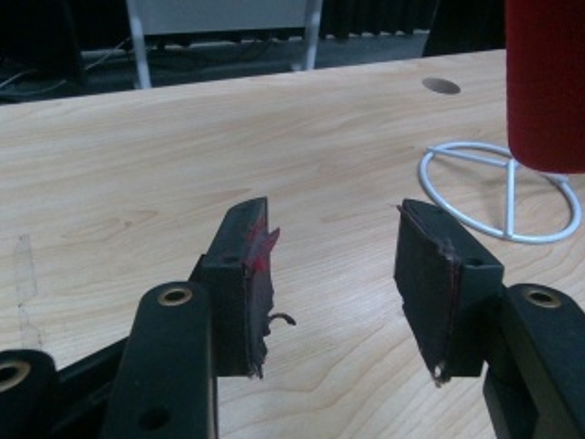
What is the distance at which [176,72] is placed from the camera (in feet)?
5.93

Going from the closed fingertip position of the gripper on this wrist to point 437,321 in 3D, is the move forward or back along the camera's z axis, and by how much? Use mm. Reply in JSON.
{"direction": "back", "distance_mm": 33}

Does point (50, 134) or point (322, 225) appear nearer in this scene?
point (322, 225)

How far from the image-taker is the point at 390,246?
282mm

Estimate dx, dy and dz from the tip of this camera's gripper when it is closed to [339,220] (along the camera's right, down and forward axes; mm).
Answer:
(24, -7, 183)

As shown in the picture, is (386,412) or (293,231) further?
(293,231)

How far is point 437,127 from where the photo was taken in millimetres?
424

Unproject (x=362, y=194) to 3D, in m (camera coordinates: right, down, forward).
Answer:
(0.057, -0.020, 0.323)

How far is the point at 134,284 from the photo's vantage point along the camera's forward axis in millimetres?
236

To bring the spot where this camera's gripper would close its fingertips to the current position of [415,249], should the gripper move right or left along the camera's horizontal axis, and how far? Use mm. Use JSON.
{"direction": "right", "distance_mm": 17}

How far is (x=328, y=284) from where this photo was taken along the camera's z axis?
0.25 m

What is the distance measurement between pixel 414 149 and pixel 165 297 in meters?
0.35

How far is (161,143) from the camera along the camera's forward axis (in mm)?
349

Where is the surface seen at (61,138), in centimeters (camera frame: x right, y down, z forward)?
(-19.8, -7.0, 34.0)

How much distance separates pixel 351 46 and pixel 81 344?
2.42 meters

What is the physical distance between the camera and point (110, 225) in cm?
27.0

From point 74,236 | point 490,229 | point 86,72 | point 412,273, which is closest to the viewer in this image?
point 412,273

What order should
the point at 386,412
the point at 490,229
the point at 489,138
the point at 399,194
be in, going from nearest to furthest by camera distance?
the point at 386,412
the point at 490,229
the point at 399,194
the point at 489,138

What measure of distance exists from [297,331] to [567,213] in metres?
0.26

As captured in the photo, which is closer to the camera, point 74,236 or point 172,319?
point 172,319

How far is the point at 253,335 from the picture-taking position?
0.08 meters

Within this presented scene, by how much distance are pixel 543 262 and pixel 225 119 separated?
0.30 metres

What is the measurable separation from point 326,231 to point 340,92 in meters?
0.24

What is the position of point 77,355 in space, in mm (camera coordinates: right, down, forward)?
(-108, 69, 201)

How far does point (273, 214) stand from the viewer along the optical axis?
0.29m

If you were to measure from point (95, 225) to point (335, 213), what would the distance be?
0.554 feet

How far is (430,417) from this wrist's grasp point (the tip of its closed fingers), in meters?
0.13
